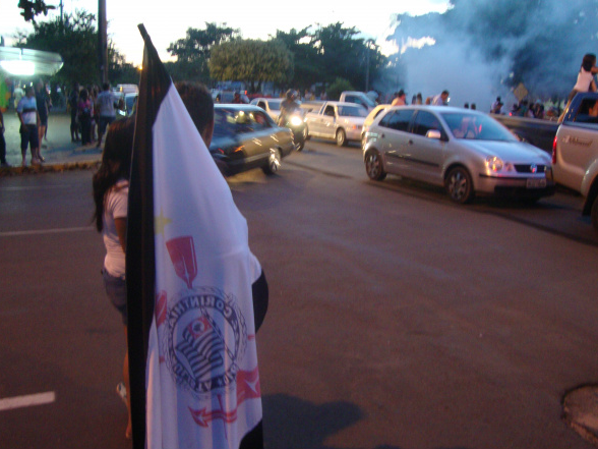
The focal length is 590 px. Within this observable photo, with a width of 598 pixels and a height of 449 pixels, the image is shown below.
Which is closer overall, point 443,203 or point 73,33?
point 443,203

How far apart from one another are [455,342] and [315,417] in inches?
61.8

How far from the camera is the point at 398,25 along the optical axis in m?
54.0

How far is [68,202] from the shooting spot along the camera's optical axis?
999 cm

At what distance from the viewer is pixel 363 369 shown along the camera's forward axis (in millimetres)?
4094

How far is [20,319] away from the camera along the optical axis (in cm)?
482

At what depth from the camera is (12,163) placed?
14.3m

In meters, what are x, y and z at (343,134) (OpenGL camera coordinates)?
(1.60, 3.25, -21.53)

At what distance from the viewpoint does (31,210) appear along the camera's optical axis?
9203mm

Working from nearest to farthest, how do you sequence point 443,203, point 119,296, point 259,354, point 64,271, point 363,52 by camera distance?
point 119,296
point 259,354
point 64,271
point 443,203
point 363,52

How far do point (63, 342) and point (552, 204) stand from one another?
9.13 meters

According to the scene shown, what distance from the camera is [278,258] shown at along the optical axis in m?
6.71

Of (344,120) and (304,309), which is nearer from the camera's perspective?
(304,309)

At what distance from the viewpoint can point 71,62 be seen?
143 feet

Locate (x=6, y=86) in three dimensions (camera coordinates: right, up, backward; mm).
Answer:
(-17699, 8373, -35575)

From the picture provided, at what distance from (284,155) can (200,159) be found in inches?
493

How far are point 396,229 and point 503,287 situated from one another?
2.57 m

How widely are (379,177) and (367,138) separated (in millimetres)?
966

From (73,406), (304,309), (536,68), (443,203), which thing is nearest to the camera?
(73,406)

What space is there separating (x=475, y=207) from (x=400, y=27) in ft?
154

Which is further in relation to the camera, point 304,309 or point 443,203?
point 443,203

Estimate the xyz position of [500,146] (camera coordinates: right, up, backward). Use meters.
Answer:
(3.56, 1.38, -10.51)

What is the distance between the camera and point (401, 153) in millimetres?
12006
